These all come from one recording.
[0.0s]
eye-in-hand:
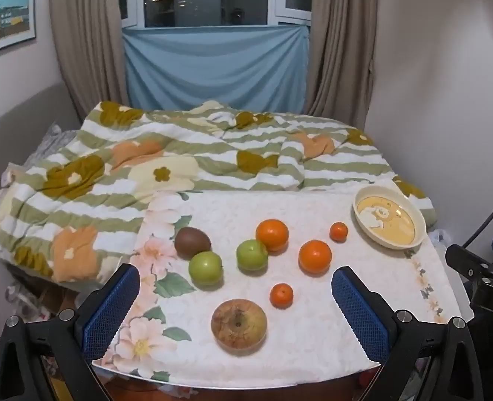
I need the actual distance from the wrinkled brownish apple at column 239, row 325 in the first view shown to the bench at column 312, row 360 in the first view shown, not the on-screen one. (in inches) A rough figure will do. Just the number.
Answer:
5
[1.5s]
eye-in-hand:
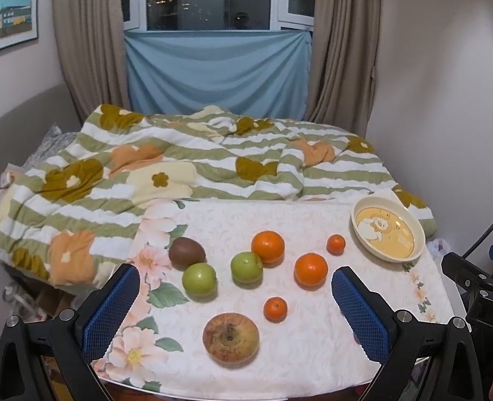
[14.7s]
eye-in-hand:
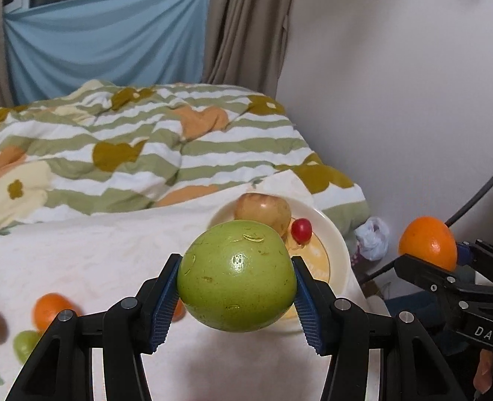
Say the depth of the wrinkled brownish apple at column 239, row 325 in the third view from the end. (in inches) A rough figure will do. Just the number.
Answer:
10
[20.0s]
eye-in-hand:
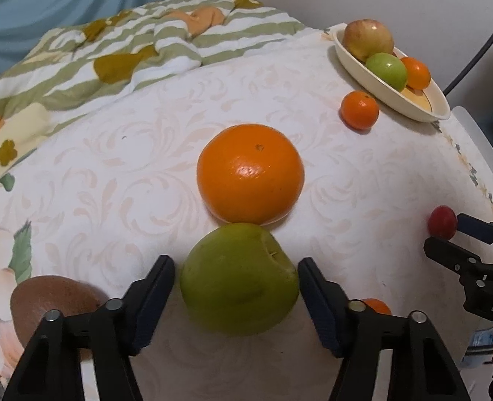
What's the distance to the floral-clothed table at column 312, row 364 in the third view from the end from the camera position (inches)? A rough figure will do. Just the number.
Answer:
10
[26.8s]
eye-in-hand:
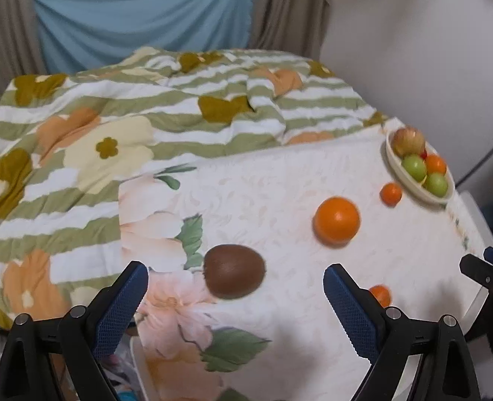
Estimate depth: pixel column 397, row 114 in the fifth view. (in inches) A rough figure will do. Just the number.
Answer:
35
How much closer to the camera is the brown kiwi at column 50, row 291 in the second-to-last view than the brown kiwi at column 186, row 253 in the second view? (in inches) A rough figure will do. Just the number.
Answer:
11
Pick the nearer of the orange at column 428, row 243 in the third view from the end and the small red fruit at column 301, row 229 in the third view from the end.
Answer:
orange
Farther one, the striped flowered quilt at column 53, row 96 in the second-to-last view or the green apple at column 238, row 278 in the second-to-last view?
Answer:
striped flowered quilt
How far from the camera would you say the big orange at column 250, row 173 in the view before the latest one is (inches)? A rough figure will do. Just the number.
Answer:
4
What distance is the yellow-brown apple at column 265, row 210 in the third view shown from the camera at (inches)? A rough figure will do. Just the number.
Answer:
10
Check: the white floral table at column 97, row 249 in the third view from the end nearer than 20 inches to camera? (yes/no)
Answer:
yes
